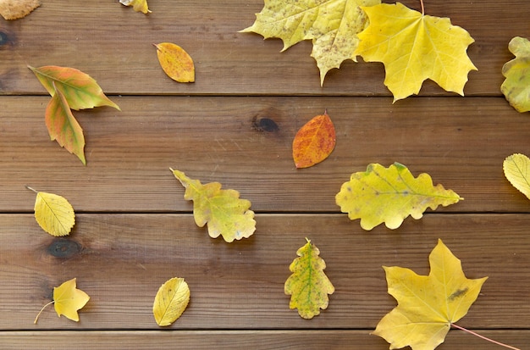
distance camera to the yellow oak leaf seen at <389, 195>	0.825 m.
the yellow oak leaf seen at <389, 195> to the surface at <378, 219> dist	0.027 m.
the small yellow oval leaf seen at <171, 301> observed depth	0.835 m.
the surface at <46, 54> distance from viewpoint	0.837 m.
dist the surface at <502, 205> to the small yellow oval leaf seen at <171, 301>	0.353 m.
